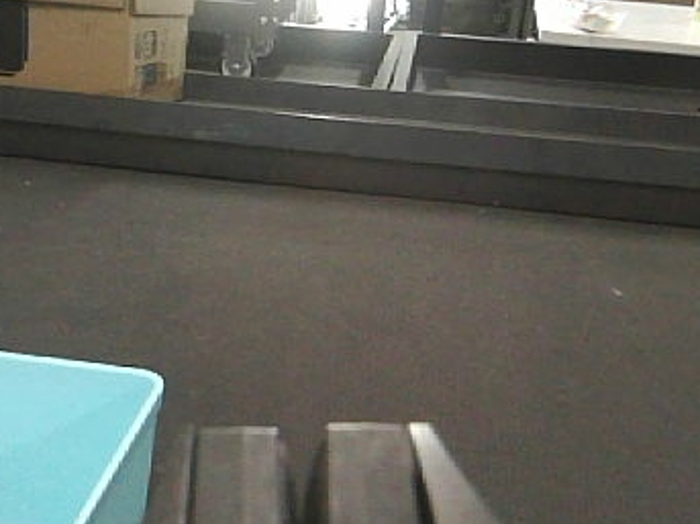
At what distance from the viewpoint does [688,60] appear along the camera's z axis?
189.3 cm

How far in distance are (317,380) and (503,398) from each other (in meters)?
0.125

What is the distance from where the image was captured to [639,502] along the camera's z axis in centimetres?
60.0

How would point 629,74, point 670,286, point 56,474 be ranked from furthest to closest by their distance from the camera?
point 629,74, point 670,286, point 56,474

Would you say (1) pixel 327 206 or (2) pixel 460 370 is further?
(1) pixel 327 206

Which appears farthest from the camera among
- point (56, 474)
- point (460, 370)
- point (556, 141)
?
point (556, 141)

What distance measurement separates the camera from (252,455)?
0.341 feet

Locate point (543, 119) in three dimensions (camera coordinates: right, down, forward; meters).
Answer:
(0.243, -0.180, 1.283)

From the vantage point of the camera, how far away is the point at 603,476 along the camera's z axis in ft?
2.028

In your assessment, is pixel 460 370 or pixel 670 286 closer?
pixel 460 370

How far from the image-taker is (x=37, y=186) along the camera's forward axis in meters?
0.978

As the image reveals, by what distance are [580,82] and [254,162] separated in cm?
105.6

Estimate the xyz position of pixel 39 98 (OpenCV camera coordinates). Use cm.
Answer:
(-31.8, -16.7, 101.6)

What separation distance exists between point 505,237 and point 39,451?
0.546 meters

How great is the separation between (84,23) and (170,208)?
9.02 inches

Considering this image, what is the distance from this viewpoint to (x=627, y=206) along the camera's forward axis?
1010 mm

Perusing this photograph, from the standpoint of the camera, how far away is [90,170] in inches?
40.60

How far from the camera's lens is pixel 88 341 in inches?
28.15

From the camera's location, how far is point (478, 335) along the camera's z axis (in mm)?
769

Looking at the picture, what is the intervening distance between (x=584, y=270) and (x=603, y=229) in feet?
0.341

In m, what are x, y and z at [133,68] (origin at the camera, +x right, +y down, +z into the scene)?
(-0.227, -0.203, 1.041)

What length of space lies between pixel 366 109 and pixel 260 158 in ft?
0.831

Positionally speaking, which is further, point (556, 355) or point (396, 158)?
point (396, 158)
